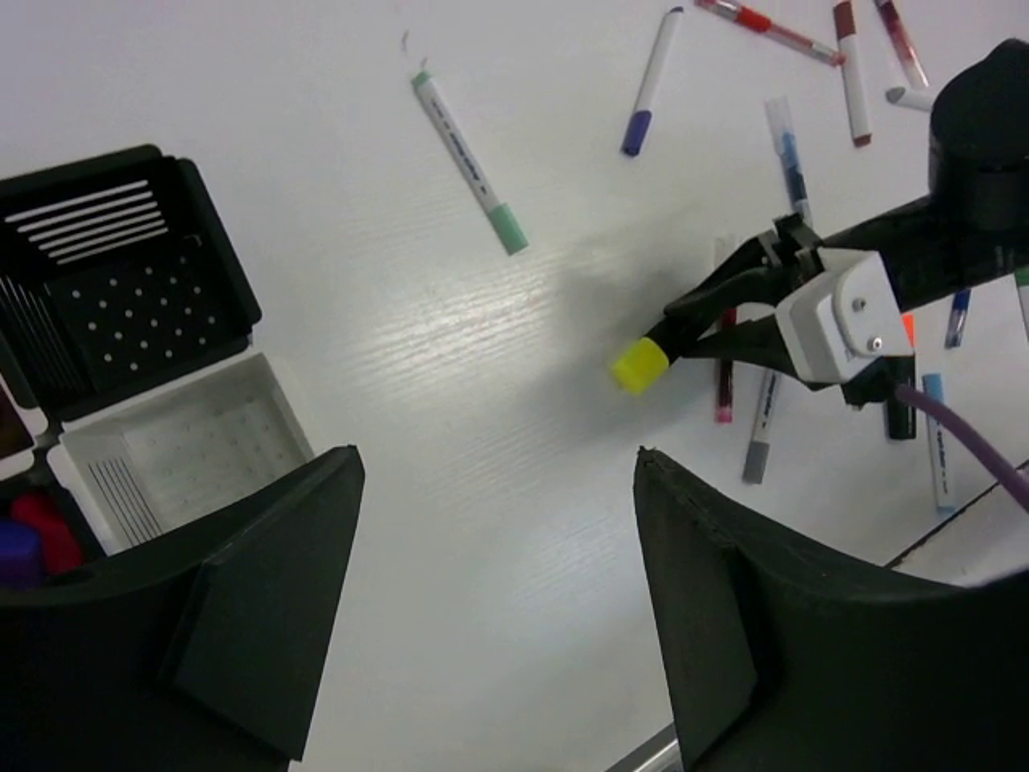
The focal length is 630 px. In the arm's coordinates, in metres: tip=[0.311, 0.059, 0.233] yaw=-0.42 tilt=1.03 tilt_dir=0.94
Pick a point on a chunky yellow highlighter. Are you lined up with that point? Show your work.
Chunky yellow highlighter: at (645, 362)
Spot straight below the gripper: (374, 465)
Offset right in the image ≈ 0.173 m
Offset up in the image ≈ 0.066 m
Image right, in the arm's axes = (cos(yaw), sin(yaw)) = (cos(-0.42), sin(-0.42)) = (0.913, -0.408)
Image up, in the arm's axes = (-sin(yaw), cos(yaw)) = (0.408, 0.913)
Move = offset right · image right + offset up · image up = 0.173 · (0.913, -0.408) + 0.066 · (0.408, 0.913) = (0.185, -0.010) m
Target = tip + move = (0.311, 0.059) + (0.185, -0.010) = (0.496, 0.049) m
Length of the move = √(0.185² + (-0.010)²) = 0.185 m
Lined up (within 0.02 m)? 0.185 ≥ 0.02, so no
